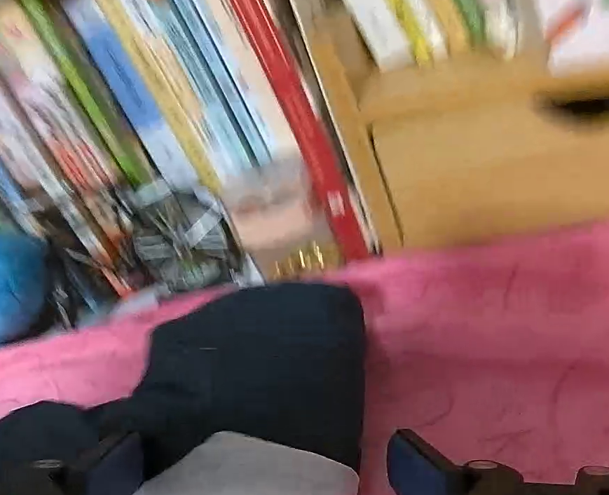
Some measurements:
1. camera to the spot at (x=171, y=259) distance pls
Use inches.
It's roughly 13.0 inches from the lens.
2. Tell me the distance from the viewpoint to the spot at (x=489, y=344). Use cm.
Its depth is about 20.3 centimeters.
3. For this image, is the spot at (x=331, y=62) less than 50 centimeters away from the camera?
yes
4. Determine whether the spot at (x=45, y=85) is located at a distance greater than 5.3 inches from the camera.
yes
